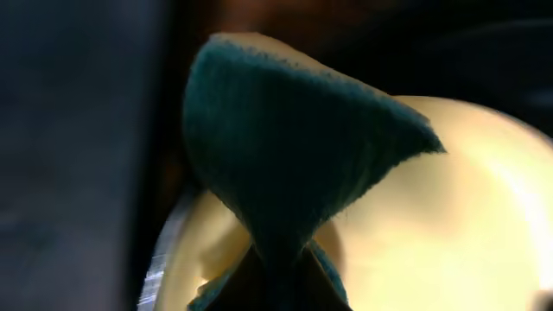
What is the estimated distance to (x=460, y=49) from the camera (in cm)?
11.6

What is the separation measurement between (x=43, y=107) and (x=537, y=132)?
21.3 centimetres

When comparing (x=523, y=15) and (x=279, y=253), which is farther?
(x=523, y=15)

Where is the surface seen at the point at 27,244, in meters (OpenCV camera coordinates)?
(-0.111, 0.039, 0.123)

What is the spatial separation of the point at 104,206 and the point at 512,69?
0.19 meters

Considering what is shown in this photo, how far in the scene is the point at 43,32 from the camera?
0.11m

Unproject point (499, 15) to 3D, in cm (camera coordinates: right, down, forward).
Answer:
(9.1, -5.8, 11.4)

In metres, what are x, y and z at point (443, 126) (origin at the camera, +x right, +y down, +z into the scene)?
(0.072, -0.013, 0.121)

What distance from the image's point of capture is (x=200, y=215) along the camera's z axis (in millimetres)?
114

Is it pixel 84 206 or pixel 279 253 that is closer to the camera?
pixel 279 253

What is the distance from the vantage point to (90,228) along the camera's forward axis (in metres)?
0.12

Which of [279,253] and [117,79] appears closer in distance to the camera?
[279,253]

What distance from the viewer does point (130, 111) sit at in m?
0.12

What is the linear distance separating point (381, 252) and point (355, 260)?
0.50 inches

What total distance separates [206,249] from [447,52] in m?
0.13

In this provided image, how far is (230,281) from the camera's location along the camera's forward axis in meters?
0.07

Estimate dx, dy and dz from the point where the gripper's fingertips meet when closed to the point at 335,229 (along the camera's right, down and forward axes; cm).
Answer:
(2.7, 0.0, 3.2)

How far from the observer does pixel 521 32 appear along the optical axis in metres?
0.12

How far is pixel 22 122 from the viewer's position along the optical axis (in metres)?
0.12

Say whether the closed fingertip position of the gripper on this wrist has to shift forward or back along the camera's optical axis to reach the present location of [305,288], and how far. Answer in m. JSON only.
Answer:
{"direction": "back", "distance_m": 0.032}

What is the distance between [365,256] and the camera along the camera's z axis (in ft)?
0.43

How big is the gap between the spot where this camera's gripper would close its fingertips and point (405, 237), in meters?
0.07

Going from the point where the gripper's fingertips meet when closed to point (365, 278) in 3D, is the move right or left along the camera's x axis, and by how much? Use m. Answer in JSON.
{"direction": "right", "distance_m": 0.042}

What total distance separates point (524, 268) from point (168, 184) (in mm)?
168
